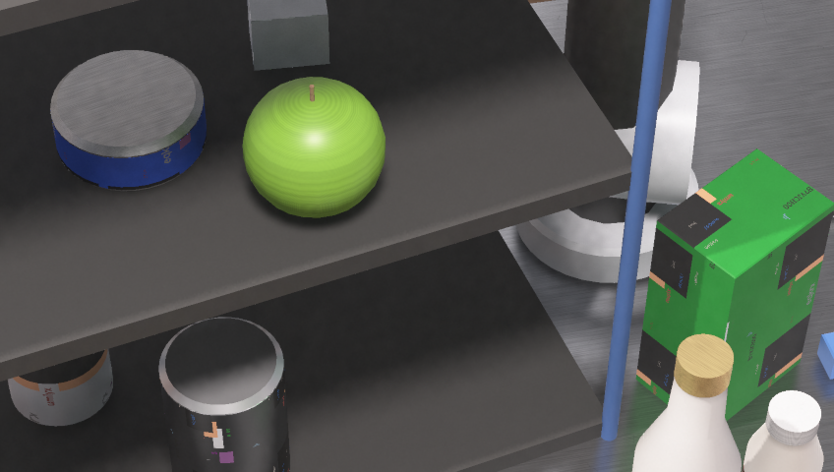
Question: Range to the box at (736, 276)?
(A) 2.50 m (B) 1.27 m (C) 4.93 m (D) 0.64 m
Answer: B

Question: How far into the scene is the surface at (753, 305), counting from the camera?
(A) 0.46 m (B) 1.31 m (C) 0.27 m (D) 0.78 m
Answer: B

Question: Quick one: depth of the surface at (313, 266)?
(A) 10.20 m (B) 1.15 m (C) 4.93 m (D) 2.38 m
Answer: B

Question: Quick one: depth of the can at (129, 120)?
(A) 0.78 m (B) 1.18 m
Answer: B

